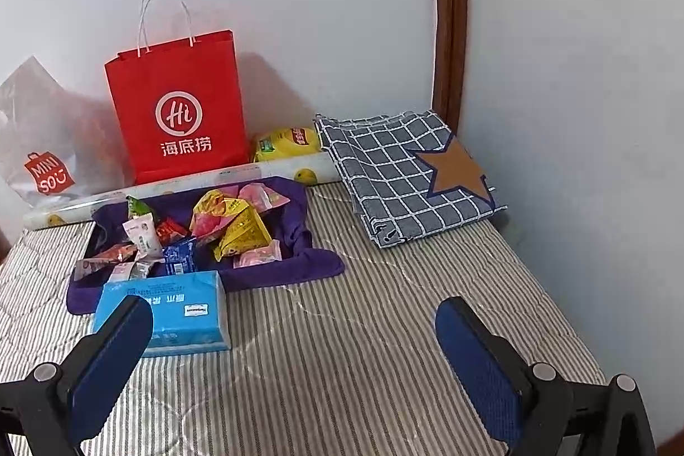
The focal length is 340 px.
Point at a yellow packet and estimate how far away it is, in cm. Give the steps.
Position in the image: (245, 235)
Opposite edges: (215, 246), (263, 222)
Size in the image = sqrt((263 - 215)^2 + (246 - 222)^2) = 54 px
Real size ≈ 7.8 cm
Distance = focal length * real size / size in the image = 340 * 7.8 / 54 = 49.1 cm
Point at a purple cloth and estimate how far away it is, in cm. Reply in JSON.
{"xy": [304, 262], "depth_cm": 44.0}
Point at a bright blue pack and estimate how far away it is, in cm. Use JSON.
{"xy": [187, 302], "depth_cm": 35.5}
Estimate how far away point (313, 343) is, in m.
0.373
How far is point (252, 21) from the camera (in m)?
0.609
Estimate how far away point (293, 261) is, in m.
0.435
